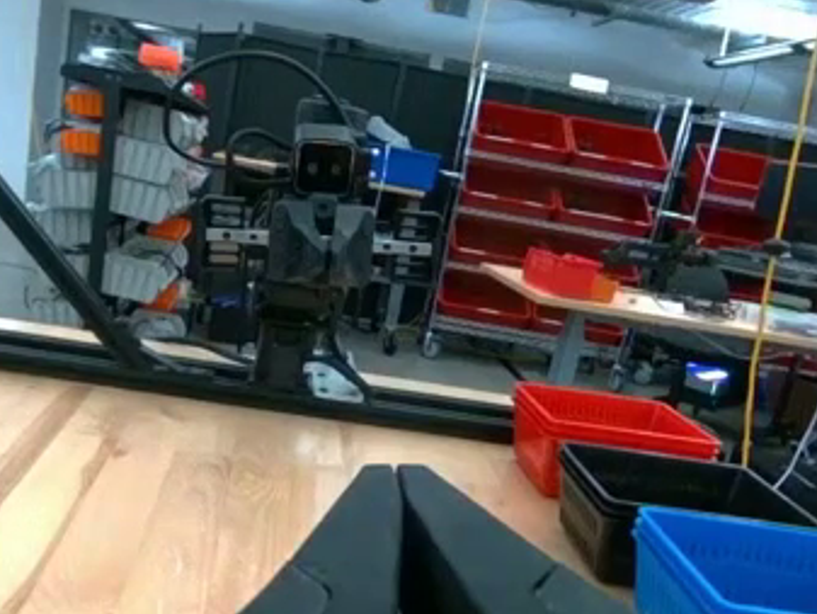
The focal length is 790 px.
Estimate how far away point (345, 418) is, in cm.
76.2
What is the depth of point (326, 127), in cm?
62.7
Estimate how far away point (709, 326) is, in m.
2.436
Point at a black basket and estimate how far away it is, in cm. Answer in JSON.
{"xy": [713, 493], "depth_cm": 61.1}
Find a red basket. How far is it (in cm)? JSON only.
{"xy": [520, 129], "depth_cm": 420.9}
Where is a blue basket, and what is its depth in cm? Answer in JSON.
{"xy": [767, 590], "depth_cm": 48.8}
